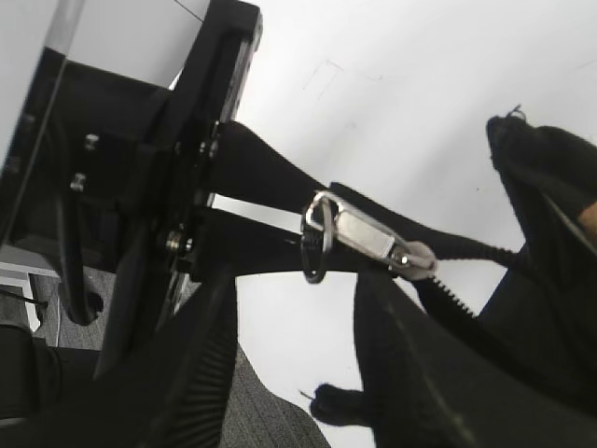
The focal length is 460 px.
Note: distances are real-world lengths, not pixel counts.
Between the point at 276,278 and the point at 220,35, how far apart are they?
0.888 feet

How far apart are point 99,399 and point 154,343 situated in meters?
0.017

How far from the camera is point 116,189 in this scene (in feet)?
0.445

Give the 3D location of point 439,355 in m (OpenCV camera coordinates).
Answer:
(0.023, 0.025, 0.078)

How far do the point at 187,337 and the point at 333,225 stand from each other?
7.3cm

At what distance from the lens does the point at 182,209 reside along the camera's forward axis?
0.153 metres

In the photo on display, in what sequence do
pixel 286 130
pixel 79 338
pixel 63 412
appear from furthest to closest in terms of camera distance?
pixel 79 338 > pixel 286 130 > pixel 63 412

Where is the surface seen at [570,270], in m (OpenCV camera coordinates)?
(0.067, 0.016, 0.114)

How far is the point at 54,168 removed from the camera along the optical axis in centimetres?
13.7

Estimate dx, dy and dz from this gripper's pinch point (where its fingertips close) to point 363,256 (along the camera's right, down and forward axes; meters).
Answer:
(0.022, -0.009, 0.028)

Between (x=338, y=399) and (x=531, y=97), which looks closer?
(x=338, y=399)

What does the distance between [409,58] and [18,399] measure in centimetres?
39.4

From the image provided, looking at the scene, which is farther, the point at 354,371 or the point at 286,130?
the point at 286,130

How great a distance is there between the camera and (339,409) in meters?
0.138

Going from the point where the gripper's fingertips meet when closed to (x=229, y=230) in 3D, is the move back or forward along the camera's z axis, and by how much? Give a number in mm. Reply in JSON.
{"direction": "forward", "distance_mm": 39}

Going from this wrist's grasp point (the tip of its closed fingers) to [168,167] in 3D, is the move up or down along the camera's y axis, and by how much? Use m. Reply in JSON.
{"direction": "up", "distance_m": 0.038}

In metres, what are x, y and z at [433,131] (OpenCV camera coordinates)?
(0.100, -0.057, 0.346)

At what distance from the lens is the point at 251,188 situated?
6.64 inches

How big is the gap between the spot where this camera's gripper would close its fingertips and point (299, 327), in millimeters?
265

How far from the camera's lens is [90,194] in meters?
0.136

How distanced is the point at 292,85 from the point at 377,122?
11.2 centimetres

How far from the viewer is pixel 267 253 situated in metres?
0.159

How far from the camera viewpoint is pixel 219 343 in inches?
3.86

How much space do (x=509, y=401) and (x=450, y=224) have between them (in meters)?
0.266

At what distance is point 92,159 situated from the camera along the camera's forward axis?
0.447 ft

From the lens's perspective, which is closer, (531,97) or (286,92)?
(531,97)

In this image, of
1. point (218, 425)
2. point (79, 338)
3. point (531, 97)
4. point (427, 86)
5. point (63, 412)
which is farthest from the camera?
point (79, 338)
